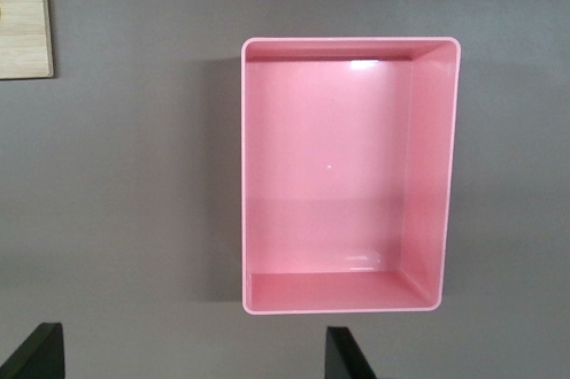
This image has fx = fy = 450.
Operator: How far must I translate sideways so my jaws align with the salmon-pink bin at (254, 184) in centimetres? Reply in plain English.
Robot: From here, 5 centimeters right.
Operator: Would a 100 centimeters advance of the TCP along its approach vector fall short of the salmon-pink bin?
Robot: No
